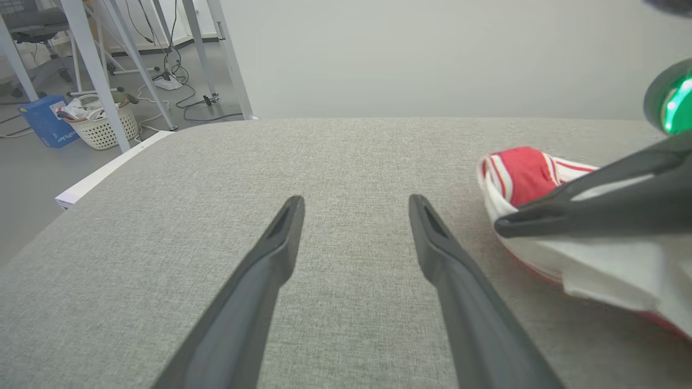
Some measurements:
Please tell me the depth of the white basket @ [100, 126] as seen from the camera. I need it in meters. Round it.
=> roughly 1.03 m
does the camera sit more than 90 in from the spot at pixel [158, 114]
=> no
